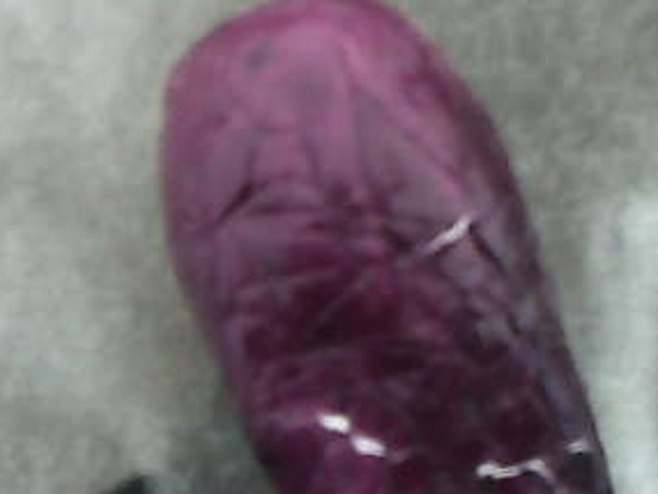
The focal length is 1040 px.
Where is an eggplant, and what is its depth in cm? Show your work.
Location: (355, 242)
Endpoints: (279, 491), (577, 383)
Size in the image = √((577 - 279)² + (491 - 383)²) = 317 px
Real size ≈ 3.4 cm
Distance = focal length × real size / size in the image = 1040 × 3.4 / 317 = 11.2 cm
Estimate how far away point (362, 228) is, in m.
0.11
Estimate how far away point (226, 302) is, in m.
0.11
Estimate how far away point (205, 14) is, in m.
0.14
